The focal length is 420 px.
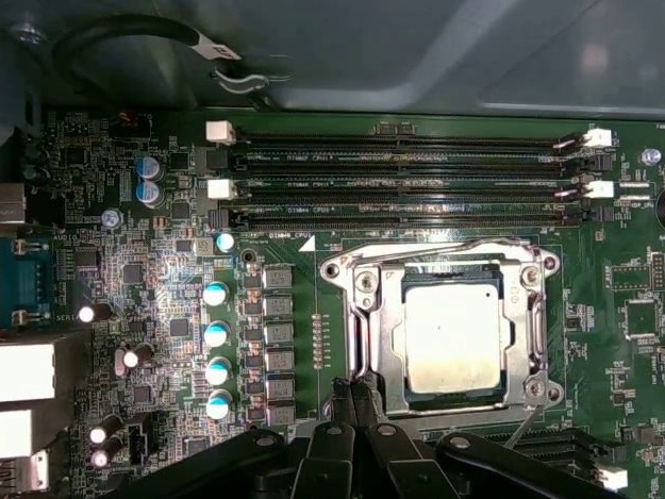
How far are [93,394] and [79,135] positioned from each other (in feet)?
0.321

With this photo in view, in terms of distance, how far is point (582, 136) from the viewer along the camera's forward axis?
0.564 ft

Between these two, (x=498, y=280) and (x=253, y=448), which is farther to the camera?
(x=498, y=280)

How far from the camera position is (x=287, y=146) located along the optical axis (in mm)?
168

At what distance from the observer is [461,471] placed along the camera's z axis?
0.335 ft

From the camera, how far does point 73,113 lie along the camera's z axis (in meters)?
0.158

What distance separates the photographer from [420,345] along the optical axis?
0.548 feet

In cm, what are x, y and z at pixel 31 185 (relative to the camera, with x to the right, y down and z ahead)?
(-9.9, -2.1, 13.6)

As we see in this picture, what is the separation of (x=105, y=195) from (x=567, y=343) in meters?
0.201

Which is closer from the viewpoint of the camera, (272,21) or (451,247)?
(272,21)

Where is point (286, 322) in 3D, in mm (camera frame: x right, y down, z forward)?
(-18, 28, 161)

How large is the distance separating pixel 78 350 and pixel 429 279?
0.134 meters

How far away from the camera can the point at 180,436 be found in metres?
0.160

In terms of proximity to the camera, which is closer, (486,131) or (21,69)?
(21,69)

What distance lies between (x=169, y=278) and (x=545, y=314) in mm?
155

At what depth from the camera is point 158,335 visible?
16.0 cm

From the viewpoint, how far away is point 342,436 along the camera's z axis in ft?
0.349
